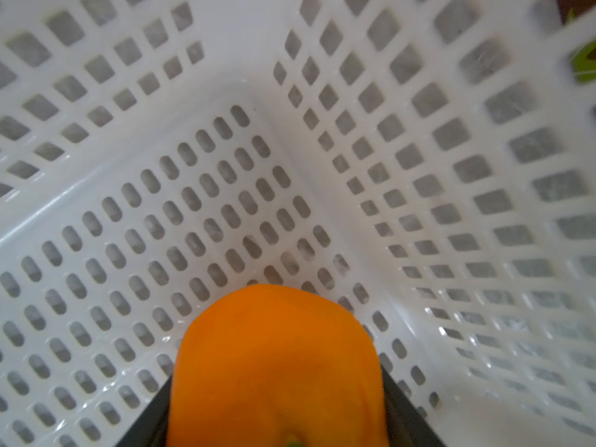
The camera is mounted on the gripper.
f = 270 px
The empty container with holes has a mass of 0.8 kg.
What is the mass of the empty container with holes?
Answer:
0.8 kg
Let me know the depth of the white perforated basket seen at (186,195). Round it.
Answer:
11 centimetres
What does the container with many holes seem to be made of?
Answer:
It seems to be made of plastic.
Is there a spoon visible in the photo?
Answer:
No, there is no spoon in view.
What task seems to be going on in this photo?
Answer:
The gripper seems to be putting a rounded orange object into a basket or taking it out.
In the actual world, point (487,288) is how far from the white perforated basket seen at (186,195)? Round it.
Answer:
12 centimetres
